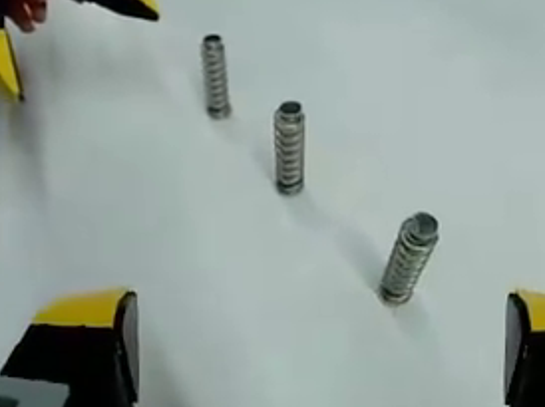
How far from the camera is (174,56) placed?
343mm

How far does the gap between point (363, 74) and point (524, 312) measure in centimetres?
27.5

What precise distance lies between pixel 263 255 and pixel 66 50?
297 millimetres

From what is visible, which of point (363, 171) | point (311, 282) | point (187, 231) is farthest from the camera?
point (363, 171)

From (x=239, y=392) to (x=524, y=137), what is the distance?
0.25m

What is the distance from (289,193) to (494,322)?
13.3 cm

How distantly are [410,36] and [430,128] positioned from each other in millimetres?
135

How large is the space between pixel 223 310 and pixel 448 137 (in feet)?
0.61

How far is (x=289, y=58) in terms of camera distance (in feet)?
1.10

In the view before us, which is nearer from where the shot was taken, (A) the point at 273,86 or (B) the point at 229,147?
(B) the point at 229,147

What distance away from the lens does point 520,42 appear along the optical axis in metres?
0.36

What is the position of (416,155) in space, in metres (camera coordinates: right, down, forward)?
(0.092, -0.029, 0.259)

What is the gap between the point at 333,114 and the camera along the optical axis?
287 mm

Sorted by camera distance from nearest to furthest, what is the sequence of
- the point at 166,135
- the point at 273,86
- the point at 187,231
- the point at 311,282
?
the point at 311,282 → the point at 187,231 → the point at 166,135 → the point at 273,86

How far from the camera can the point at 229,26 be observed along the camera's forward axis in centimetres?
37.7

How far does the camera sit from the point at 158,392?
0.558 feet

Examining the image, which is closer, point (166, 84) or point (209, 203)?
point (209, 203)

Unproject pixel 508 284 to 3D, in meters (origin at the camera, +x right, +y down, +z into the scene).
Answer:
(0.121, 0.048, 0.195)

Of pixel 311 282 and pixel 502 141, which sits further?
pixel 502 141

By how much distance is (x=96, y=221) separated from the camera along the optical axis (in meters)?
0.23

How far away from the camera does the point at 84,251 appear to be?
0.22 m

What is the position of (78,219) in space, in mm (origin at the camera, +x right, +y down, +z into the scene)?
(-114, 13, 232)

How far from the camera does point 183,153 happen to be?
0.873ft
